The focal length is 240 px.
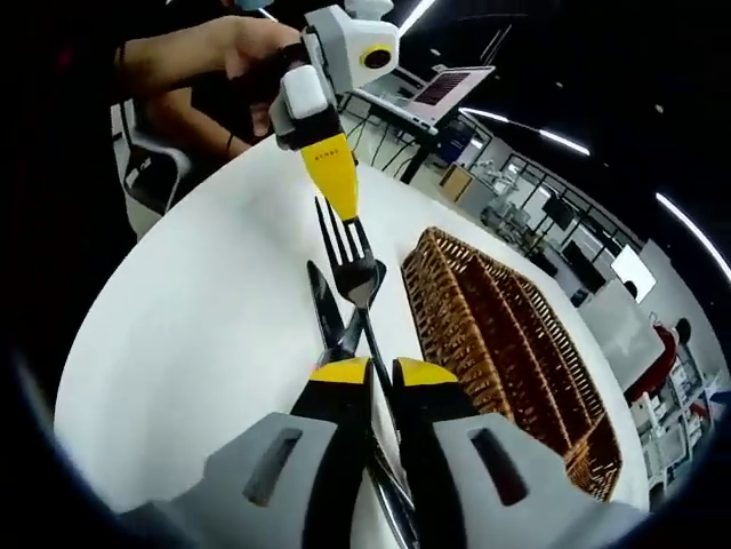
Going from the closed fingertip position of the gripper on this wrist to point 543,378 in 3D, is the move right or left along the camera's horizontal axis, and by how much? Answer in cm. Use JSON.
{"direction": "right", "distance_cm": 12.8}

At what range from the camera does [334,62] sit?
138 millimetres

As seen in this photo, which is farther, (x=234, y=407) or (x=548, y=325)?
(x=548, y=325)

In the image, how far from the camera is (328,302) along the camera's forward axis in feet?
0.548

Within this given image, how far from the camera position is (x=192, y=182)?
1.182 ft

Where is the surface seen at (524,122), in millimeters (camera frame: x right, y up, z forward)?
(3024, 2746, 3774)

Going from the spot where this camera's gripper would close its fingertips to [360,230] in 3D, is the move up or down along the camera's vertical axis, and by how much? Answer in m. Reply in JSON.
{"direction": "up", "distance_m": 0.071}

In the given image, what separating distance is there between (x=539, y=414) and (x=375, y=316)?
167 mm

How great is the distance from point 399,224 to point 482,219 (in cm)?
502.1

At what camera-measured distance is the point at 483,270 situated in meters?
0.258

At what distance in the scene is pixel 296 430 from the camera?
49 mm

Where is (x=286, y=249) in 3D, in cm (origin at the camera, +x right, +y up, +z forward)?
(-7.4, 0.5, 18.5)

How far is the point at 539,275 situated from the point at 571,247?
399.4cm

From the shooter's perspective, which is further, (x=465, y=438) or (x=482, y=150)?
(x=482, y=150)

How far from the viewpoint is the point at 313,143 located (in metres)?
0.123

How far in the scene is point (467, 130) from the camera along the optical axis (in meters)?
5.051

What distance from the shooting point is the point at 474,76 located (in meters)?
0.466

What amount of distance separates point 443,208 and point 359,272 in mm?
499

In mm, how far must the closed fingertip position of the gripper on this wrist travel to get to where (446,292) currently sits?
74

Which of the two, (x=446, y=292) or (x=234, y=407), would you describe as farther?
(x=446, y=292)

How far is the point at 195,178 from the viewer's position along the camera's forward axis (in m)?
0.364

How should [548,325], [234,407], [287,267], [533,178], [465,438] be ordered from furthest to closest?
[533,178]
[548,325]
[287,267]
[234,407]
[465,438]

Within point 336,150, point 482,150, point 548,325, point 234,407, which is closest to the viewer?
point 234,407

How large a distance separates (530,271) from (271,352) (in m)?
0.751

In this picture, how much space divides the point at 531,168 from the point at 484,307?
5.923 metres

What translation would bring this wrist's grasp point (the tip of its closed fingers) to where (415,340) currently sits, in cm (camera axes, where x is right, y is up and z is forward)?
(1.8, -1.2, 5.6)

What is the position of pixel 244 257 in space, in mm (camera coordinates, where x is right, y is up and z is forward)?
(-95, -1, 155)
